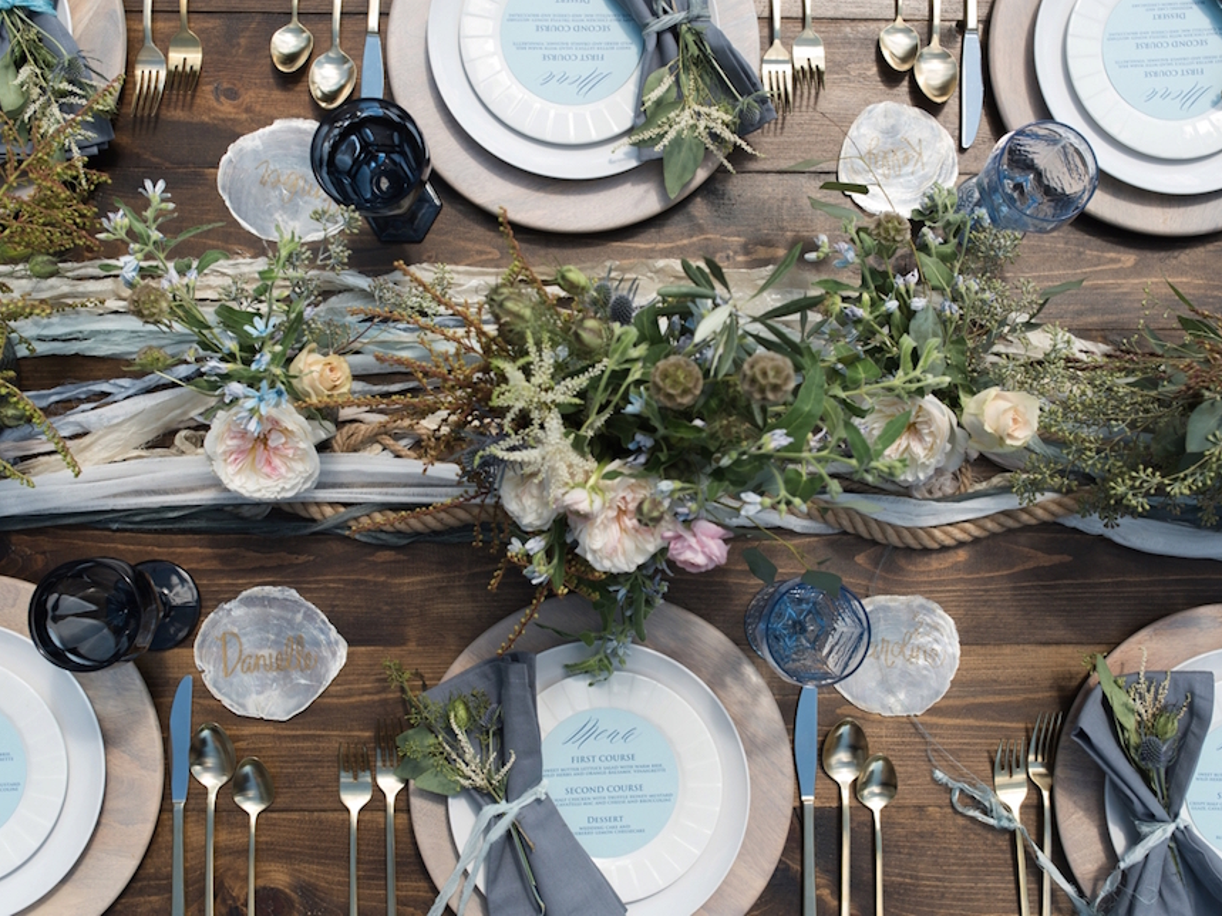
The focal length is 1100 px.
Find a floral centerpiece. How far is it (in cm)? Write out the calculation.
Pixel: (243, 346)
Edge pixels: (150, 181), (315, 480)
Size in the image = sqrt((315 - 150)^2 + (480 - 181)^2) = 342 px
Real size: about 26.9 cm
Distance from the camera = focal length * real size / size in the image = 1100 * 26.9 / 342 = 86.5 cm
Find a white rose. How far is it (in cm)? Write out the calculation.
Pixel: (263, 454)
Edge pixels: (205, 444), (317, 462)
Size in the image = sqrt((317 - 205)^2 + (462 - 444)^2) = 113 px
Real size: about 9.0 cm
Distance from the camera = focal length * real size / size in the image = 1100 * 9.0 / 113 = 87.6 cm
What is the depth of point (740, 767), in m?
0.937
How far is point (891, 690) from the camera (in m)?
0.959
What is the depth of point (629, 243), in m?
0.975
